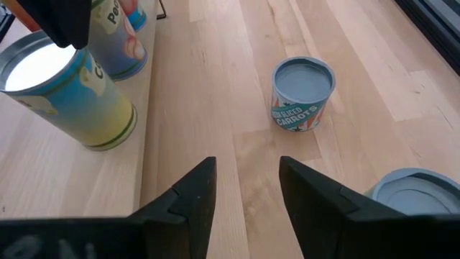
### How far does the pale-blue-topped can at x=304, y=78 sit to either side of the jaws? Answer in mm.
Right: 70 millimeters

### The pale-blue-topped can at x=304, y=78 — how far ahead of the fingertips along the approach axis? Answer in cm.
16.2 centimeters

